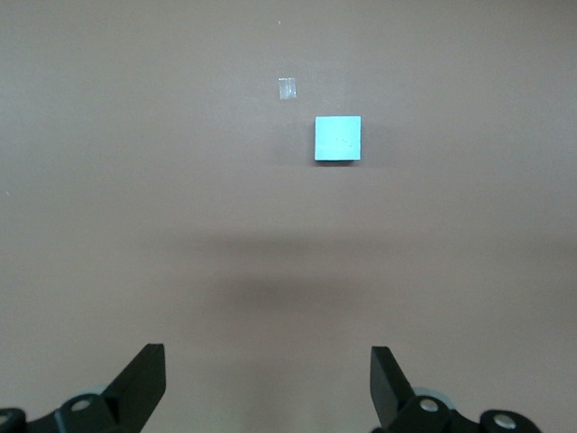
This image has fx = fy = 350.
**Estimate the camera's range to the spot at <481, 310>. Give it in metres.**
0.590 metres

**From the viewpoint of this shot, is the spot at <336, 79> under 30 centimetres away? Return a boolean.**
false

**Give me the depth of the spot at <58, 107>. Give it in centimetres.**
54.2 centimetres

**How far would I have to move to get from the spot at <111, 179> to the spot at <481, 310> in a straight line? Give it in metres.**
0.653 metres

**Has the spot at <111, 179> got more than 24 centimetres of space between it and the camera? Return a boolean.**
true

